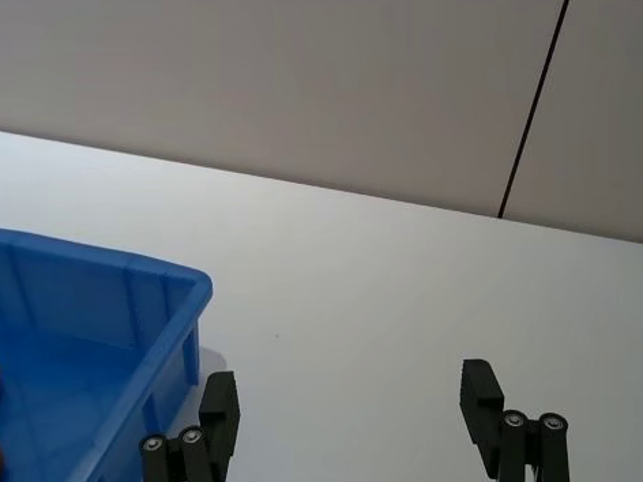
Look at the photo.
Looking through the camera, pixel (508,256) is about 18.3 in away.
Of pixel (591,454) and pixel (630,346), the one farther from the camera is pixel (630,346).
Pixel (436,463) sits 12.1 in from the camera.
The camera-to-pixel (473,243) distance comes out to 18.8 in.
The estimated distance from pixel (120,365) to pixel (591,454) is 11.6 in.
